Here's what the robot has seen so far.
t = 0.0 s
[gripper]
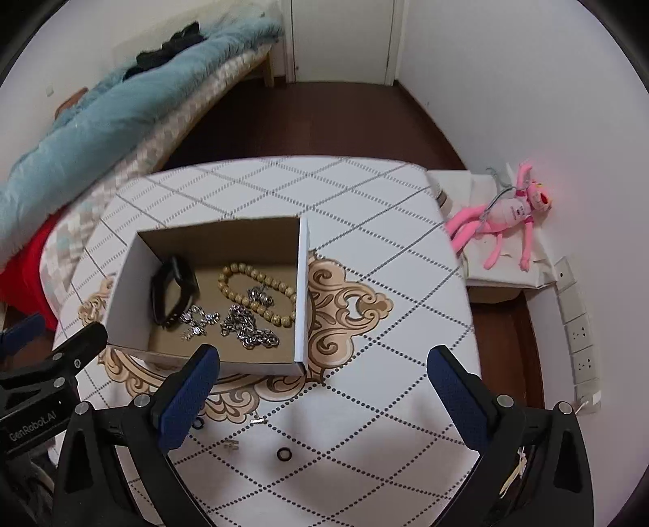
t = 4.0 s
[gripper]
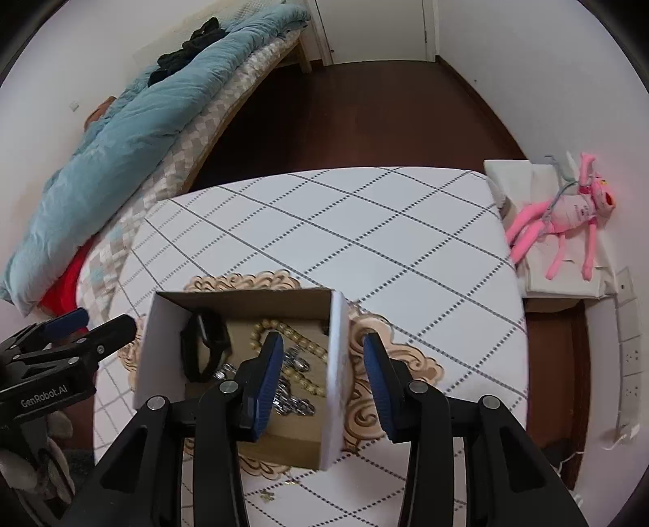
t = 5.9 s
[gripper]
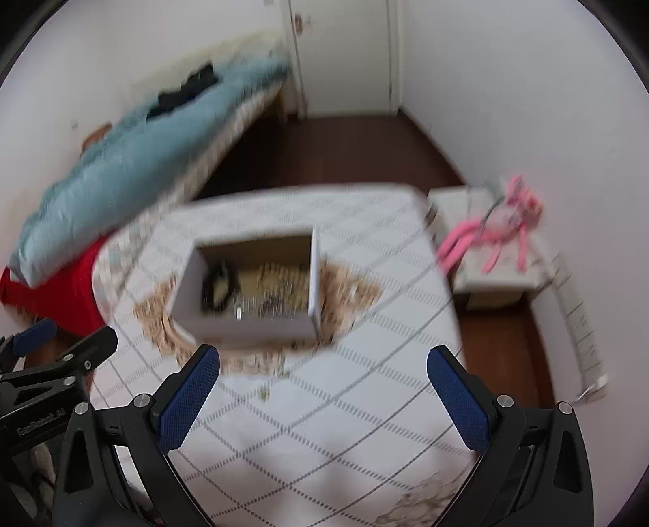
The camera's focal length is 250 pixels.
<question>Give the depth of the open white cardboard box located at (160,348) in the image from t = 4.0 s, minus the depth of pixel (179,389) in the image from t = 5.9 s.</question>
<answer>5.0 inches</answer>
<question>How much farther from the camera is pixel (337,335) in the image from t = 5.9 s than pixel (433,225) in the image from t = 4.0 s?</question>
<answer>2.1 inches</answer>
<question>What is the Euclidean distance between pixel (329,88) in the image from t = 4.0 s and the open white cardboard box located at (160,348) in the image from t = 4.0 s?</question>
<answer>66.4 inches</answer>
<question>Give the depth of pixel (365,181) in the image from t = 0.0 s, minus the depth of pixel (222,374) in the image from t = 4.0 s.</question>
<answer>4.4 inches</answer>
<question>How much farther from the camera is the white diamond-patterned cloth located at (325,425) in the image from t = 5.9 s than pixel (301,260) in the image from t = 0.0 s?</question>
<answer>2.1 inches</answer>
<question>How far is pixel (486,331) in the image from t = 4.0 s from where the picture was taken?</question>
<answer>7.4 inches</answer>
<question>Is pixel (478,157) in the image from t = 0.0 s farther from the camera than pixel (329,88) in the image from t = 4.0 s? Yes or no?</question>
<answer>no</answer>
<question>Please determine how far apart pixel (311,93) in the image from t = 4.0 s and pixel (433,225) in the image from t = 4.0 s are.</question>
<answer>60.4 inches</answer>
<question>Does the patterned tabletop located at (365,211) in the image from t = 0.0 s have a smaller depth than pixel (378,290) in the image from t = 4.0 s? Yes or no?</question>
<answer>no</answer>
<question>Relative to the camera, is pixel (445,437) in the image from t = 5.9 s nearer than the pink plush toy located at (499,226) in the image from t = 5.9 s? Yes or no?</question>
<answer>yes</answer>
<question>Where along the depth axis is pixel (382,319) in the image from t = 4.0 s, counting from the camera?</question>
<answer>8.6 inches</answer>
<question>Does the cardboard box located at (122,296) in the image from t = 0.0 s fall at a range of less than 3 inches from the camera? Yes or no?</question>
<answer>no</answer>
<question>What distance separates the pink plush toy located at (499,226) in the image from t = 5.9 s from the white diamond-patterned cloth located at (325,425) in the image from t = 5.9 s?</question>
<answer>29.7 inches</answer>
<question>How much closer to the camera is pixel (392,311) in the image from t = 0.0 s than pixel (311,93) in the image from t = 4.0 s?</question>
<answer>41.4 inches</answer>
